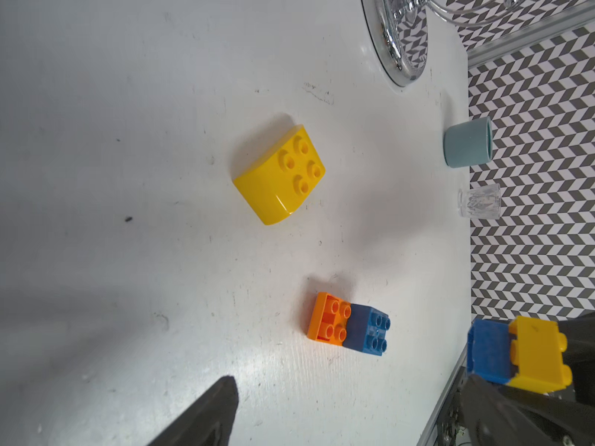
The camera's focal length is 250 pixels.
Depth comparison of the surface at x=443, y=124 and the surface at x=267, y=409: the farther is the surface at x=443, y=124.
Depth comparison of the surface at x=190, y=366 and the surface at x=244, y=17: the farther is the surface at x=244, y=17.
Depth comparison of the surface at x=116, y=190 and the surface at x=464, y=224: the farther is the surface at x=464, y=224.
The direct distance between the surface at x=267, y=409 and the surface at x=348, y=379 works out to 4 inches.
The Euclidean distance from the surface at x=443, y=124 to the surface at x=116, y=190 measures 20 inches.
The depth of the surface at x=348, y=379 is 9 inches.
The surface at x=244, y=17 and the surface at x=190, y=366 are 7 inches apart.
